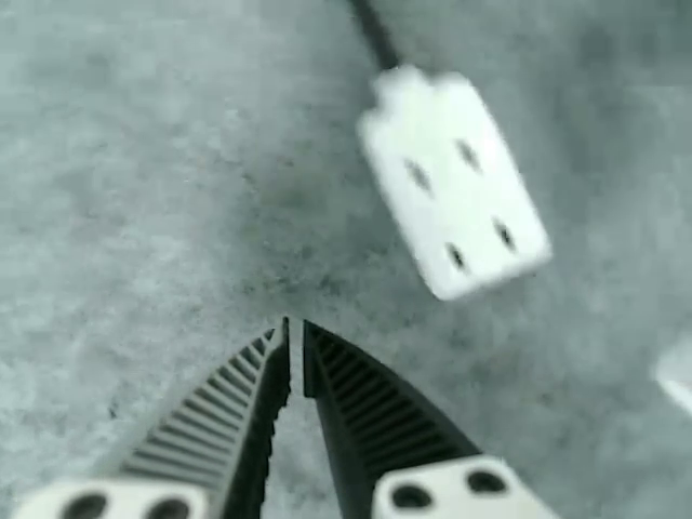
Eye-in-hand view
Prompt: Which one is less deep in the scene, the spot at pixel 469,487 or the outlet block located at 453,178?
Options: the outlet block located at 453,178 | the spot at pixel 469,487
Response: the spot at pixel 469,487

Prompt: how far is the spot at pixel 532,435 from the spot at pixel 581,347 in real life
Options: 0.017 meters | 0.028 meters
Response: 0.028 meters

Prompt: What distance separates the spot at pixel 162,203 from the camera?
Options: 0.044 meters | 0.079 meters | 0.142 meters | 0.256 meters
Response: 0.142 meters

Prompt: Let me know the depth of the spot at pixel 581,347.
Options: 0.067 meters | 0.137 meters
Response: 0.137 meters

